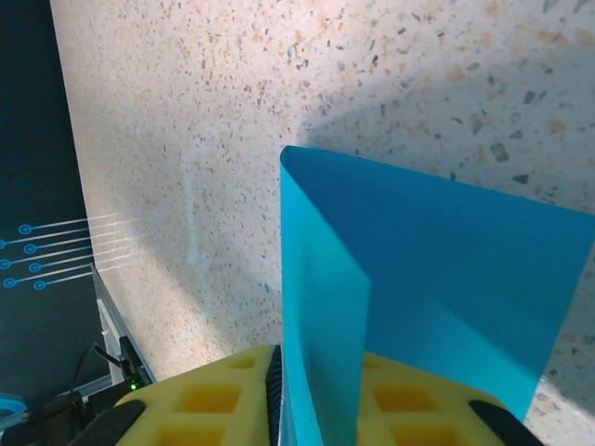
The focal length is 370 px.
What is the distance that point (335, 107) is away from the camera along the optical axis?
12.1 centimetres

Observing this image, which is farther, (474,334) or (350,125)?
(350,125)

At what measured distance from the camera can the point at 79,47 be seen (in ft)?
1.316

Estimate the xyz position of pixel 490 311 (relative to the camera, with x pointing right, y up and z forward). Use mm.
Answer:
(48, -21, 91)

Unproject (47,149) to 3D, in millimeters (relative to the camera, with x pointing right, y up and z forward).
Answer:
(-398, 123, 572)

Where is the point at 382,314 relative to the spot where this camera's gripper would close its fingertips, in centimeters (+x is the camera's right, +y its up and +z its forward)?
(2.6, 0.6, 2.5)

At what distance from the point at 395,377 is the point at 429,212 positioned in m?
0.047

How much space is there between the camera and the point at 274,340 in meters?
0.184

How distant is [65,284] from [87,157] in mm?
303

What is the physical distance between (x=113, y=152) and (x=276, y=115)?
0.953ft

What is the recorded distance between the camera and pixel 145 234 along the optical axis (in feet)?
1.109

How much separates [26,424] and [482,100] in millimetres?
505

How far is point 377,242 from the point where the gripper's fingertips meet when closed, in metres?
0.044

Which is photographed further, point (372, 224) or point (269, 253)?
point (269, 253)

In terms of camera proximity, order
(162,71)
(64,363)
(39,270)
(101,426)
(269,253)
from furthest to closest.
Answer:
(64,363) > (39,270) > (162,71) > (269,253) > (101,426)

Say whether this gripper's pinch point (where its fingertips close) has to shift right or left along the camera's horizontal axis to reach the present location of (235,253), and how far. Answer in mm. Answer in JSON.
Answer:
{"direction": "left", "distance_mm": 36}

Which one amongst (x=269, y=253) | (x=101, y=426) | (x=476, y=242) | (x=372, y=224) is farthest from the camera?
(x=269, y=253)

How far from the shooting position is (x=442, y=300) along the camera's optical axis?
101 mm

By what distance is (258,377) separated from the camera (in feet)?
0.230

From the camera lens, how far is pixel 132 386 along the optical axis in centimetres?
46.3

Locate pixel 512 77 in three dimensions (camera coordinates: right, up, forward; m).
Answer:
(0.046, 0.032, 0.078)

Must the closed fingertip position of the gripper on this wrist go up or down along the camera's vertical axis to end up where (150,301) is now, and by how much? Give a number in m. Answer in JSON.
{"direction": "down", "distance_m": 0.043}

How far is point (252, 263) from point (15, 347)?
0.706m

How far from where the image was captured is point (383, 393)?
68mm

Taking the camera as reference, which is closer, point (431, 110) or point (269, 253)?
point (431, 110)

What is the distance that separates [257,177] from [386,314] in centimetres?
8.5

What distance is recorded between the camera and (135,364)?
1.603 feet
